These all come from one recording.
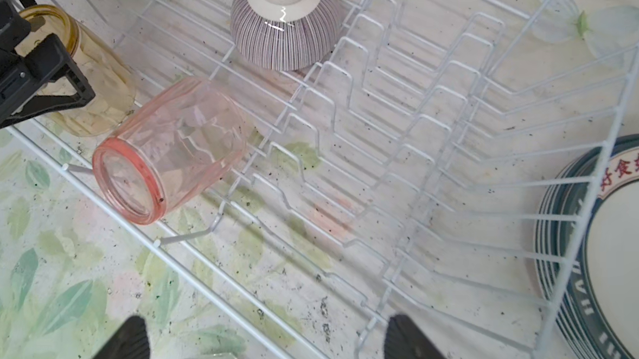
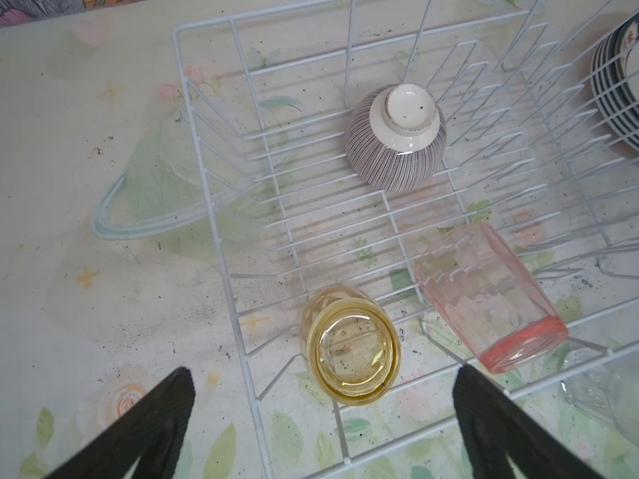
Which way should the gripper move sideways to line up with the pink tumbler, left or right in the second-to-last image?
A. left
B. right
A. left
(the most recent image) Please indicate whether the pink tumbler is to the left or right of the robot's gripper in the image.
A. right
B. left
A. right
